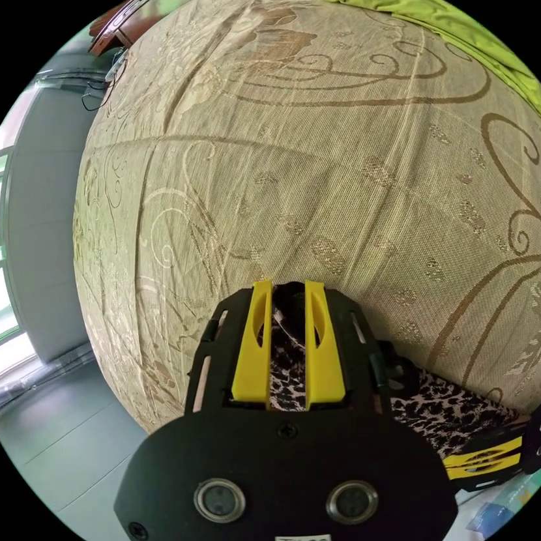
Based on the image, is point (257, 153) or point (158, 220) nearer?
point (257, 153)

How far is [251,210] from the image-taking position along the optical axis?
0.713 ft

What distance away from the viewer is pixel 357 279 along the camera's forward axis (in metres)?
0.181

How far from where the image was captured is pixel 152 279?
308 millimetres

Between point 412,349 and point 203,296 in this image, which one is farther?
point 203,296

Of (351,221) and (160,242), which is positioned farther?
(160,242)

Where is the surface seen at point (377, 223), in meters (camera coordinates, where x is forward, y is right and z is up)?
(0.167, 0.109, 0.051)

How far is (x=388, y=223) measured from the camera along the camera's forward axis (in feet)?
0.530

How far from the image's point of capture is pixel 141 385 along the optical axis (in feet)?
1.591

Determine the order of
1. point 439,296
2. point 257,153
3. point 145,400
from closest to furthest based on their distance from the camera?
point 439,296 → point 257,153 → point 145,400

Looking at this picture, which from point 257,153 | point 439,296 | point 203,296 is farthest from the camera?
point 203,296

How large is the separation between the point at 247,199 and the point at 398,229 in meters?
0.175

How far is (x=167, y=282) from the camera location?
0.950 feet

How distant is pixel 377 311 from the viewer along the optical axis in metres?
0.175

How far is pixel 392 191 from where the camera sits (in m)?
0.155

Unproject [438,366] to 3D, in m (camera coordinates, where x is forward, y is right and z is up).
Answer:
(0.146, 0.210, -0.117)

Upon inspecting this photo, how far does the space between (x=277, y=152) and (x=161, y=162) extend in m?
0.208

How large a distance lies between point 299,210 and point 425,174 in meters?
0.148

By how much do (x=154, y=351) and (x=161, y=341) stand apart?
0.063 m

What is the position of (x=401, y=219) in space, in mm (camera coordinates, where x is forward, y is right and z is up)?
(155, 133, 56)

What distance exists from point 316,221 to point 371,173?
0.266 feet

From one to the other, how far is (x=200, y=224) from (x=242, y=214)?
0.067 meters

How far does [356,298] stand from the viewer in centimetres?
17.6
